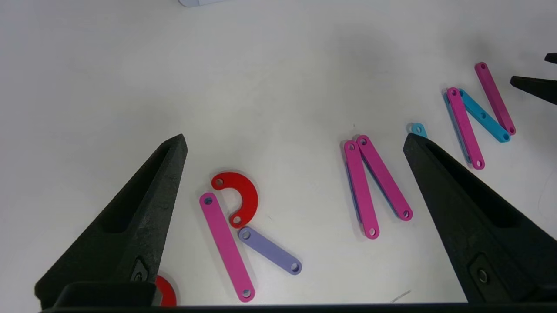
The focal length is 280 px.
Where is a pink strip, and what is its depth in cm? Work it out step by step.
Location: (482, 71)
Edges: (478, 63), (511, 134)
Size in pixels = √((511 − 478)² + (134 − 63)²) = 78 px
Physical size ≈ 12.7 cm
Distance from the camera = focal length × physical size / size in pixels = 280 × 12.7 / 78 = 45.6 cm
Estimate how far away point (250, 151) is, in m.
0.357
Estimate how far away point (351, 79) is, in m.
0.408
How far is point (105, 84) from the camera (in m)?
0.338
